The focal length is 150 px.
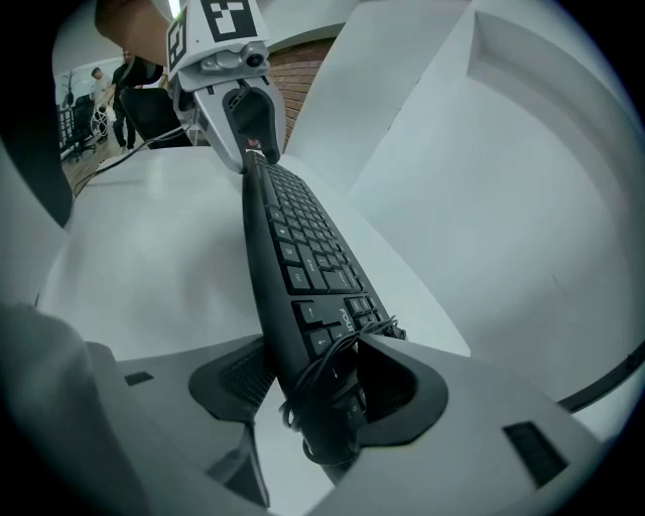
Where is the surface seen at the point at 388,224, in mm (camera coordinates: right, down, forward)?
(166, -81, 351)

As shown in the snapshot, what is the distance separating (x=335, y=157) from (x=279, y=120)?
29.3 centimetres

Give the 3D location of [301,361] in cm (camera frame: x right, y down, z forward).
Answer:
(-1.2, 6.5, 8.4)

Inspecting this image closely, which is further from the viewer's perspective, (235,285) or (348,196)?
(348,196)

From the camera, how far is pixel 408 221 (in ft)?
1.03

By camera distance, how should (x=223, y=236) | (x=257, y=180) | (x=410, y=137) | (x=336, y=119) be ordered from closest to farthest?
(x=257, y=180) → (x=223, y=236) → (x=410, y=137) → (x=336, y=119)

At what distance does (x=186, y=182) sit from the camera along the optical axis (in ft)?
0.69

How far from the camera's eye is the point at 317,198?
13.93 inches

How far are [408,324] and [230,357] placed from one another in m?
0.25

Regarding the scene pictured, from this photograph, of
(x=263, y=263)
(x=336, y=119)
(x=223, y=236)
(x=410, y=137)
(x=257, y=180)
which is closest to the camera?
(x=263, y=263)

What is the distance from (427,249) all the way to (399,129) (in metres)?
0.29

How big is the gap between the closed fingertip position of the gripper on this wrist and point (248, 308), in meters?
0.07

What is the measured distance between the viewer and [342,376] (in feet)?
0.30

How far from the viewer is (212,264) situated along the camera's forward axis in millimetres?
152

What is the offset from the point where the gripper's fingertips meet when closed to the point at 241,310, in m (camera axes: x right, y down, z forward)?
(-0.072, 0.000, 0.030)

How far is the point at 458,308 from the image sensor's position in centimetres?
25.9

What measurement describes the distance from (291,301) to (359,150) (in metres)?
0.41

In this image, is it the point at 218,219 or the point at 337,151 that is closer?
the point at 218,219

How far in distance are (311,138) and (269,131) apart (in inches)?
15.36

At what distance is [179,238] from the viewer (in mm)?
150

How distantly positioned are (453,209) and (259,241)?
34.9cm

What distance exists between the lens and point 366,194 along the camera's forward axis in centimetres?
37.3

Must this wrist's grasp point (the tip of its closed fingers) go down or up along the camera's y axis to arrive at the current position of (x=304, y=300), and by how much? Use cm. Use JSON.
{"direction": "up", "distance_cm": 2.1}

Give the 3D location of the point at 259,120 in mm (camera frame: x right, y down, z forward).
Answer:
(-79, -175, 148)

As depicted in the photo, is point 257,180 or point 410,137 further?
point 410,137

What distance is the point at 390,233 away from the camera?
0.35 m

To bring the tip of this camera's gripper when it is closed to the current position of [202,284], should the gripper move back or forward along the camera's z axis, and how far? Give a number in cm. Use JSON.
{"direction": "forward", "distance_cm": 2.7}
